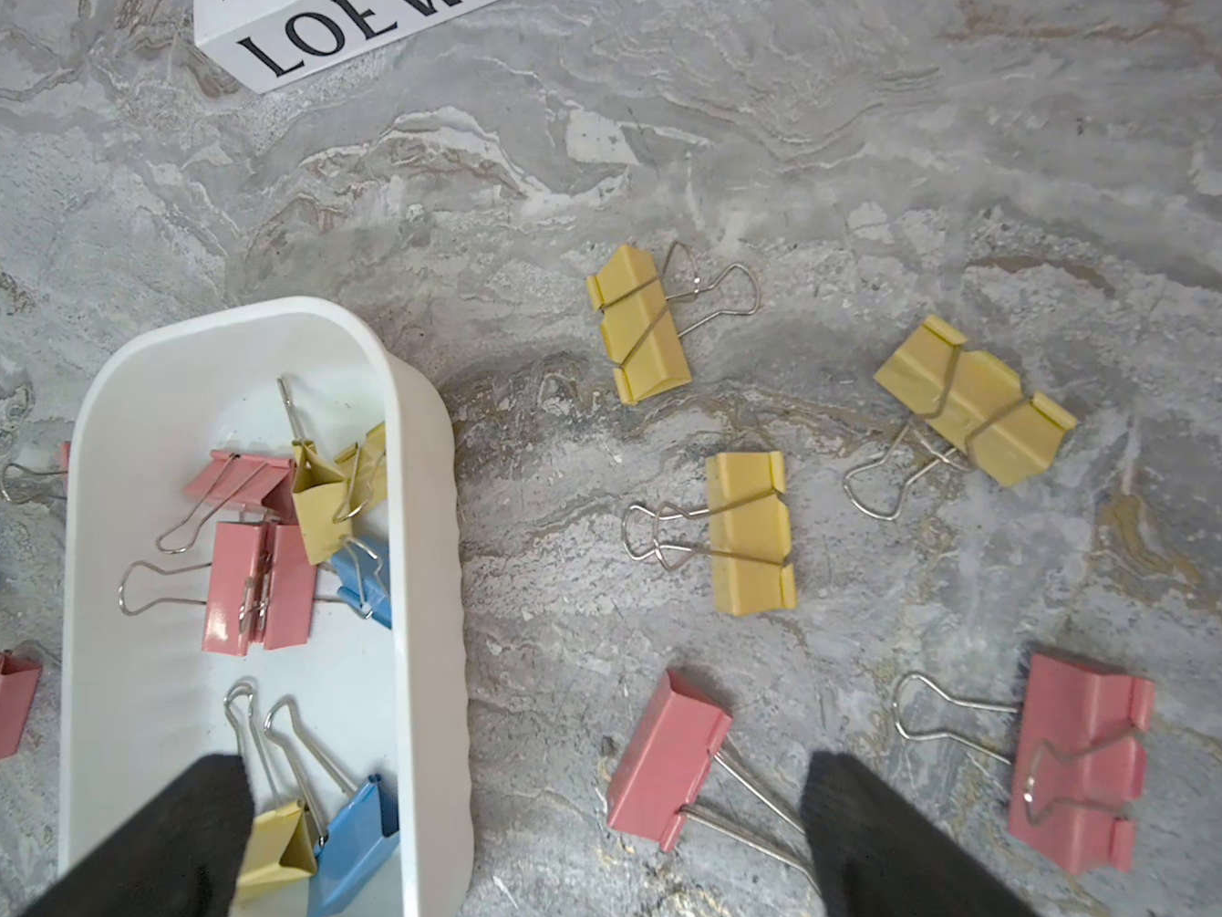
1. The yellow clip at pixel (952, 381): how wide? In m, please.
0.03 meters
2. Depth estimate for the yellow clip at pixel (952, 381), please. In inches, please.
7 inches
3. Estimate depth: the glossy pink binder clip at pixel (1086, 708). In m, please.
0.17 meters
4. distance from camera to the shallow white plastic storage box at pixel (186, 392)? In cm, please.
28 centimeters
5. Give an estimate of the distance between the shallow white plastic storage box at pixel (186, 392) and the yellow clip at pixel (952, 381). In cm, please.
31 centimeters
